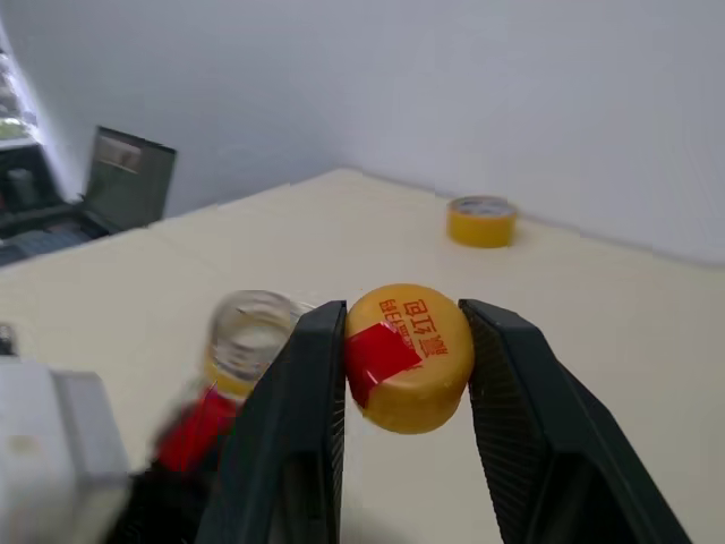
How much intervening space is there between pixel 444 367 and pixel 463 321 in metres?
0.014

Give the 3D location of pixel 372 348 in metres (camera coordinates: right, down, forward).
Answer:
(0.003, 0.014, 0.085)

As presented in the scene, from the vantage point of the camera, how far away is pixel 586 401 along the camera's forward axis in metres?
0.066

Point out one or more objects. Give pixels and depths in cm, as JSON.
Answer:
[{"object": "yellow cap", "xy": [408, 355], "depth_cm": 8.3}]

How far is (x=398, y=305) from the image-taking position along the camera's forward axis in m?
0.092

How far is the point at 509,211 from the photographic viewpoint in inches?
23.47

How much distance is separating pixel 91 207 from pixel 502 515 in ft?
3.371

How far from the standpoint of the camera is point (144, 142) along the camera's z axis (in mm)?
864

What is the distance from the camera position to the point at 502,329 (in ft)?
0.262

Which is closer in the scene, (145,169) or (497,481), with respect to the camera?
(497,481)

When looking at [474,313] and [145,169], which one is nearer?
[474,313]

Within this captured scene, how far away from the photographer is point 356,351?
0.085 metres

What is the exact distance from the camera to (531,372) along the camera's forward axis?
69 mm

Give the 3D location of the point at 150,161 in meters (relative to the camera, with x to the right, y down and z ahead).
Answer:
(-0.401, -0.219, 0.869)

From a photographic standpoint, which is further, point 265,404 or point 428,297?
point 428,297

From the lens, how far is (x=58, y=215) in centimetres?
88.2

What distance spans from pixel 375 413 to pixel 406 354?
13 mm
